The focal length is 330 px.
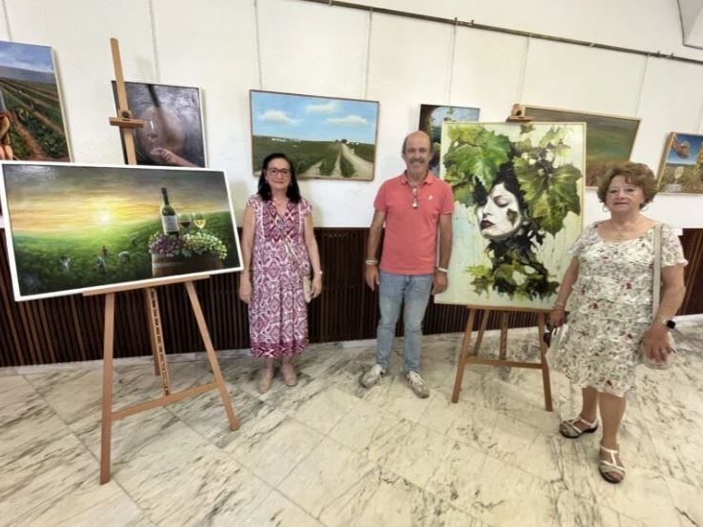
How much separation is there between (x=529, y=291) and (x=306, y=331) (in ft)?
4.78

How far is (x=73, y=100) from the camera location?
2.00 m

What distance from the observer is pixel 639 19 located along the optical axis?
263cm

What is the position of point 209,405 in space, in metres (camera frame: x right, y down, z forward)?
(-0.90, 0.90, 2.06)

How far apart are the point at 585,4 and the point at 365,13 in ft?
5.78

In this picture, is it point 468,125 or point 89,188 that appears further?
point 468,125

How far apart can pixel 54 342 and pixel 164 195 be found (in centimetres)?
158

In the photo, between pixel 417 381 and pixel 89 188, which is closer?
pixel 89 188

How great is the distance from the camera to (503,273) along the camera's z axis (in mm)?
2012

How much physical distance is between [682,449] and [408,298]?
5.68 ft

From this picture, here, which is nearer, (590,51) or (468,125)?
(468,125)

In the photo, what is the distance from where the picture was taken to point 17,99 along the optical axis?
1.90m

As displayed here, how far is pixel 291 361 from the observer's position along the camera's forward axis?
2485mm

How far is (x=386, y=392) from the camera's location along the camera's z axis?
225cm

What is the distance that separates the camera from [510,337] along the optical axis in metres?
3.14

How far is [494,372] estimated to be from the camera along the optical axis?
8.30ft

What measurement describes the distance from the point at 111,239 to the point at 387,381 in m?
1.89

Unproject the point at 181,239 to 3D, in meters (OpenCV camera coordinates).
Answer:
(-0.90, -0.13, 1.71)

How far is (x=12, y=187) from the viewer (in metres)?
1.35

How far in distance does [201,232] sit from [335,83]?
4.68ft

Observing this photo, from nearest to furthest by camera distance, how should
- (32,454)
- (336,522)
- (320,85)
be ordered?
(336,522) → (32,454) → (320,85)

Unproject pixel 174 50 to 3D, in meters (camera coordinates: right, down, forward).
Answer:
(-1.12, -1.34, 2.05)

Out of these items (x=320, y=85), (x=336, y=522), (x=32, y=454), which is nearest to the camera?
(x=336, y=522)
